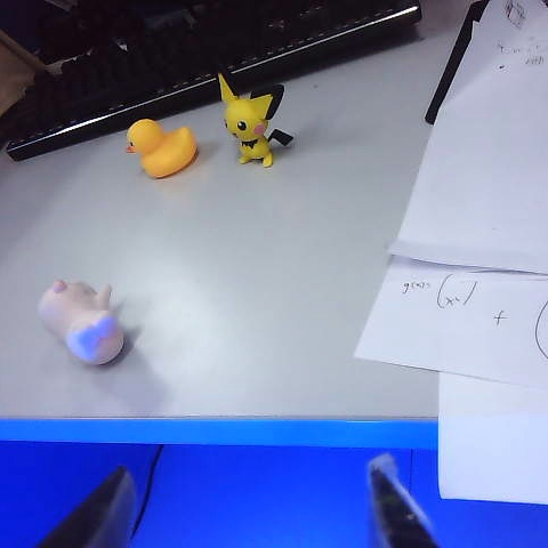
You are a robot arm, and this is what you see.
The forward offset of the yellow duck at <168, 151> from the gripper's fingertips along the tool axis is thirteen inches.
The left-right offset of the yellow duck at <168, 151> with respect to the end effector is four inches to the left.
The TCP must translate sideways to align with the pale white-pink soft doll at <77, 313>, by four inches to the left.
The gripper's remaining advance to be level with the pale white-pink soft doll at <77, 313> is six inches.
